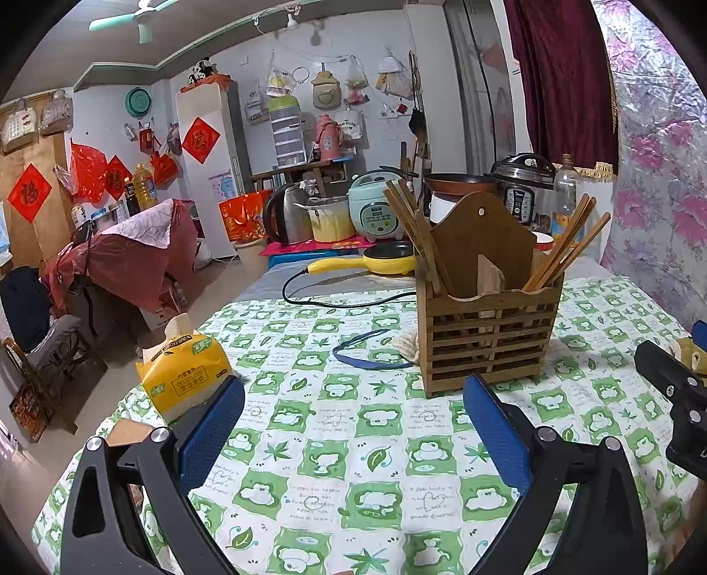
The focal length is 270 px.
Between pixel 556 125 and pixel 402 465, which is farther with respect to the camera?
pixel 556 125

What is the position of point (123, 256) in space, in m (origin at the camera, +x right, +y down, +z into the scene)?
(-1.214, -0.237, 1.023)

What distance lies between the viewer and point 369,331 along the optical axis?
1.328 feet

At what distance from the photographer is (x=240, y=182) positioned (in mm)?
2059

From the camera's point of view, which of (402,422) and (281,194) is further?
(281,194)

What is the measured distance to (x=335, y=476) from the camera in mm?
198

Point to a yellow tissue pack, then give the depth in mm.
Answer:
[186,367], 267 mm

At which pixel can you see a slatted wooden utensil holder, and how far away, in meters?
[486, 336], 0.236 meters

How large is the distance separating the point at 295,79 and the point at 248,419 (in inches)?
102.55

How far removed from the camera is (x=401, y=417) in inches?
9.90

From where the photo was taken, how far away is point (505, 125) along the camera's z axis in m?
1.704

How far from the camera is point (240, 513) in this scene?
0.526 ft

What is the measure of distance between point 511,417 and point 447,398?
8.08 inches

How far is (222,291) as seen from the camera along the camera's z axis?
182.7 cm

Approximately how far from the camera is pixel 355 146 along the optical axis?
205.1 centimetres

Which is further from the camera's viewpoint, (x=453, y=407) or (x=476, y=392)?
(x=453, y=407)

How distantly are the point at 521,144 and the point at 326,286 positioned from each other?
1.146 metres

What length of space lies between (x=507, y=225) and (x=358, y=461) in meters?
0.271

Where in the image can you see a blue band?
(367, 350)

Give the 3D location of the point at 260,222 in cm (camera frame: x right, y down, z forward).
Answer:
(-67.7, -56.6, 180.2)
